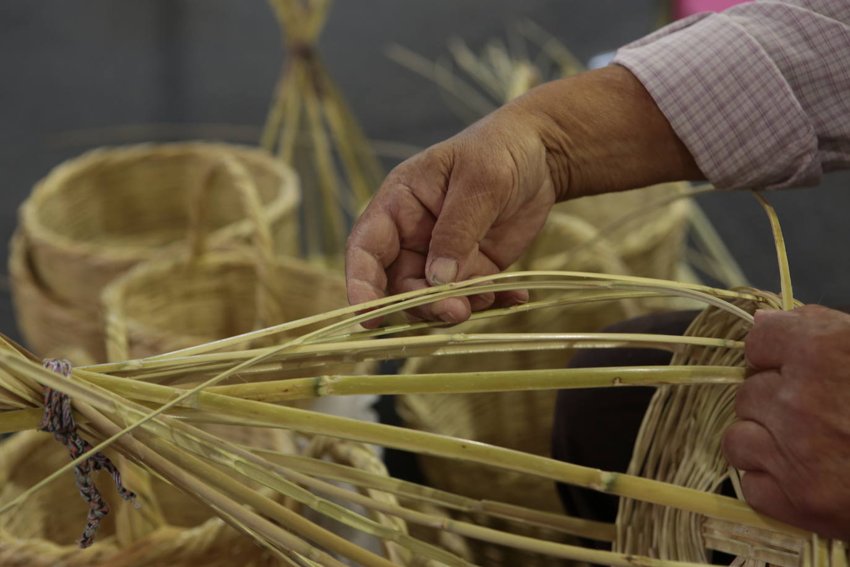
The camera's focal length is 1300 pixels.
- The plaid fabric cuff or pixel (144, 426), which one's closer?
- Pixel (144, 426) is nearer the lens.
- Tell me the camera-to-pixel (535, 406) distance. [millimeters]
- About 1106mm.
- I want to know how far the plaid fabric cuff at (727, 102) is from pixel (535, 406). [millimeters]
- Just about 403mm.
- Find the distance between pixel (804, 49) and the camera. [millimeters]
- Roughly 764mm.
